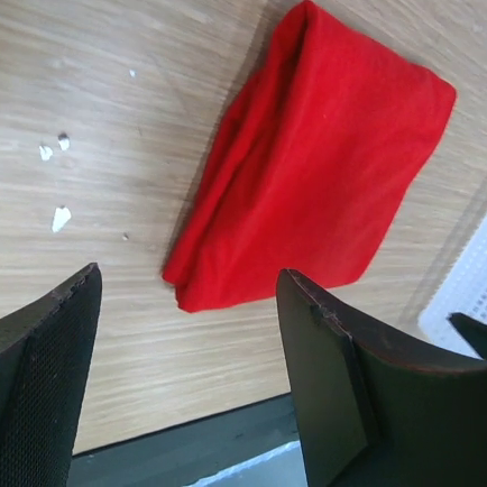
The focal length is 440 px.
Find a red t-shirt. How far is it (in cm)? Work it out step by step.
Location: (312, 163)
Edge pixels: (225, 308), (378, 41)
Span in pixels = sqrt((378 - 225)^2 + (308 - 41)^2) = 308 px
Actual span: about 21.1 cm
Depth = focal length * actual span / span in pixels = 440 * 21.1 / 308 = 30.1 cm
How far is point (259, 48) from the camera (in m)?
0.268
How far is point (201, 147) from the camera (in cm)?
28.1
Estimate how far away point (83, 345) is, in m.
0.123
